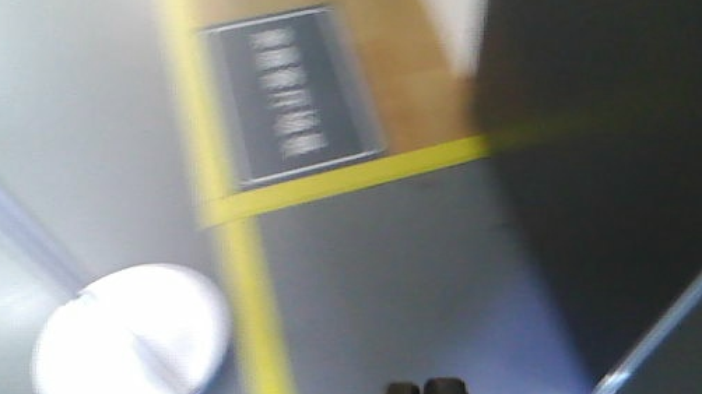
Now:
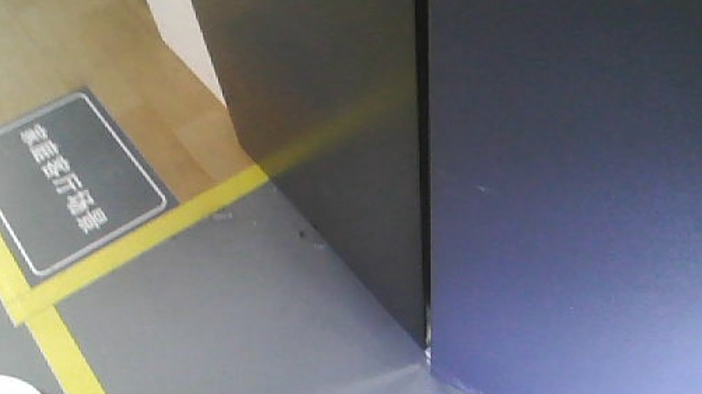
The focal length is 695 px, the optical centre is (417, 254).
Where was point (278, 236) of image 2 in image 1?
[478, 221]
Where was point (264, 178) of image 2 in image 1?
[485, 151]
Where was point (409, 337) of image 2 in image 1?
[584, 370]
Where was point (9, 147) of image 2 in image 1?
[245, 43]
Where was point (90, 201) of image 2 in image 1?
[311, 124]
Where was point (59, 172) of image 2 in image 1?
[285, 84]
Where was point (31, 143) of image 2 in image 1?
[266, 45]
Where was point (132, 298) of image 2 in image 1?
[322, 235]
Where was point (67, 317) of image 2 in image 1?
[260, 233]
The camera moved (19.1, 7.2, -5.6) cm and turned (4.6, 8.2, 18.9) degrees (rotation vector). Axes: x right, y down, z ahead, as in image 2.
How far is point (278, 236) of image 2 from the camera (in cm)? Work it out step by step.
In image 1: (478, 221)
Lens distortion: small
Corrected for the turn = (478, 221) rotated by (-4.6, -8.2, -18.9) degrees = (375, 274)
Parallax in x = 375 - 278 = 97 px
Pixels from centre = 375 - 417 = -42 px
Depth = (focal length × move right - pixels from centre × move ahead) / parallax = (695 × 19.1 - (-42) × (-5.6)) / 97 = (13274.5 - 235.2) / 97 = 13039.3 / 97 = 134.4 cm
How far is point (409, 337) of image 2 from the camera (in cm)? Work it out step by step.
In image 1: (584, 370)
Lens distortion: small
Corrected for the turn = (584, 370) rotated by (-4.6, -8.2, -18.9) degrees = (522, 379)
Parallax in x = 522 - 409 = 113 px
Pixels from centre = 522 - 417 = 105 px
Depth = (focal length × move right - pixels from centre × move ahead) / parallax = (695 × 19.1 - 105 × (-5.6)) / 113 = (13274.5 - (-588)) / 113 = 13862.5 / 113 = 122.7 cm
